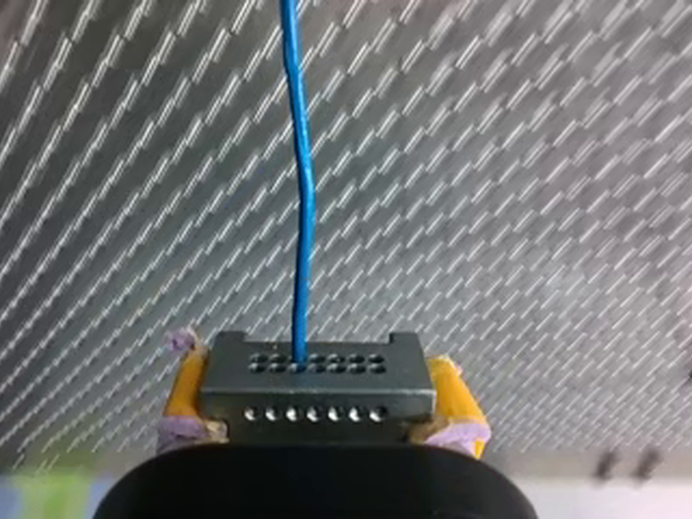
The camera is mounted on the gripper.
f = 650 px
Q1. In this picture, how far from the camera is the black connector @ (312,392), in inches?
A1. approximately 4.8 in

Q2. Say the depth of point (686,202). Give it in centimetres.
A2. approximately 29.7 cm

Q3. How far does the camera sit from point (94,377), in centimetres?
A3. approximately 41.6 cm

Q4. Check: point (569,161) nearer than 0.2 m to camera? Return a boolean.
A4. false

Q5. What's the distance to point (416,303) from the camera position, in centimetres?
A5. approximately 35.3 cm

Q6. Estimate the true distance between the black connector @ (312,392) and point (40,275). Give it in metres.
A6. approximately 0.269 m

